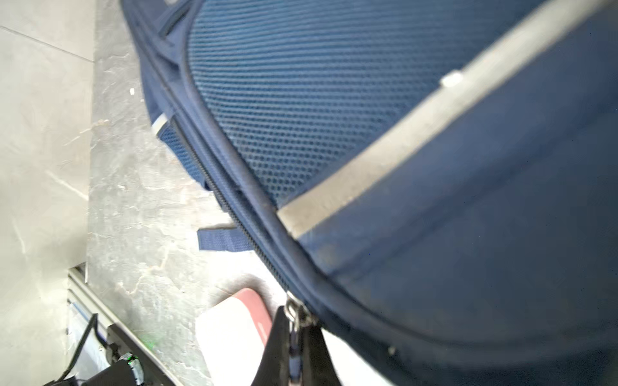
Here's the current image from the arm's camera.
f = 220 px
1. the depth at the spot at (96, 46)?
Approximately 0.400 metres
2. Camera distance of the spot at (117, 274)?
Approximately 0.393 metres
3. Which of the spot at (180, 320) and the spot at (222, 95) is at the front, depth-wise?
The spot at (222, 95)
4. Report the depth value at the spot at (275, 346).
Approximately 0.066 metres
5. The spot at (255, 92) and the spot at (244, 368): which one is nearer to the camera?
The spot at (255, 92)
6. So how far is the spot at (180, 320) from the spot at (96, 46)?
Approximately 0.480 metres
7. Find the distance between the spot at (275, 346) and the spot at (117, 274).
Approximately 0.466 metres
